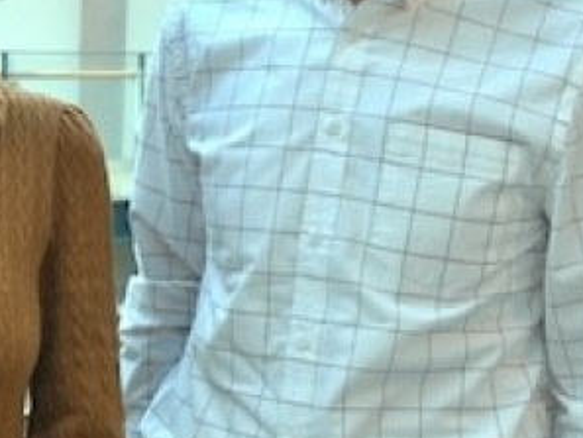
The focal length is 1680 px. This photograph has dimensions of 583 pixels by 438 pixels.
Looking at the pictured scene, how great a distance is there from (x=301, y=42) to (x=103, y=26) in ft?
44.9

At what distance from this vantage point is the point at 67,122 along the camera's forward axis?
1711 mm

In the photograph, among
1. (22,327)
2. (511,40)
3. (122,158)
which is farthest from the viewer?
(122,158)

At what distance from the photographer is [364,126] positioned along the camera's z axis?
1.92 m

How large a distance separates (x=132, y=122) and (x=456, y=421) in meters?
7.79

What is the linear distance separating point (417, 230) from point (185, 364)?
391mm

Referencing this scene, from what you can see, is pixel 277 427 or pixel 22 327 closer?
pixel 22 327

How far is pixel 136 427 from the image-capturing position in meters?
2.17

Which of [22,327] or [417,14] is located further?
[417,14]

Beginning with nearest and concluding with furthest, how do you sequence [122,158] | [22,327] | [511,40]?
[22,327]
[511,40]
[122,158]

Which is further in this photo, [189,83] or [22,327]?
[189,83]

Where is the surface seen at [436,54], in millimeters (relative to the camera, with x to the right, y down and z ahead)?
(167, -190, 1925)

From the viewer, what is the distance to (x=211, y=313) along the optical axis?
6.65ft

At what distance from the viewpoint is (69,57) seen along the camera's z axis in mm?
12938

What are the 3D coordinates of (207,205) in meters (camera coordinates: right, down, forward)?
(-0.10, -0.02, 2.03)

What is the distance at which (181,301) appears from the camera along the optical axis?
218 cm

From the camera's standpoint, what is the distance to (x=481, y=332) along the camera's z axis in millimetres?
1883

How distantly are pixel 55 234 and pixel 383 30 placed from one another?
483 mm

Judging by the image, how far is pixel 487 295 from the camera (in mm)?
1879

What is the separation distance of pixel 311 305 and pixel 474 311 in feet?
0.61

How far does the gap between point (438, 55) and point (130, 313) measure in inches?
22.7

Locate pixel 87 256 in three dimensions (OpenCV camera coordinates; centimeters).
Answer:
(-20, 4, 170)

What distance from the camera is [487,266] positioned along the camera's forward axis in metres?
1.88
